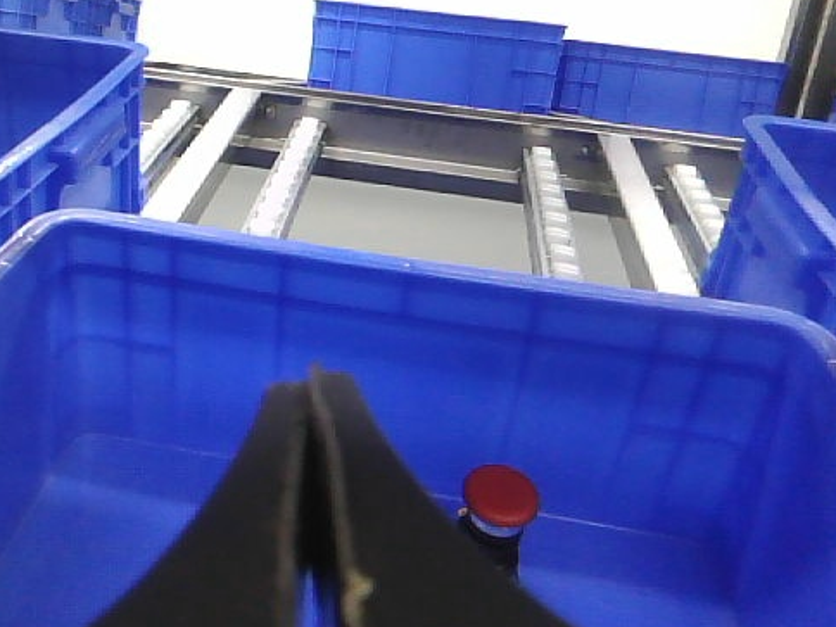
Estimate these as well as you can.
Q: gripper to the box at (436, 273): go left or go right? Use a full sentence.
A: To line up with the box at (436, 273), the gripper must shift right.
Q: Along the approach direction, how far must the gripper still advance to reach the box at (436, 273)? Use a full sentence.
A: The box at (436, 273) lies ahead of the gripper tips, along the gripper axis, by 0.324 m.
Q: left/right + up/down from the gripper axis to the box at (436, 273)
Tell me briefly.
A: You'd move 0.072 m right and 0.124 m down.
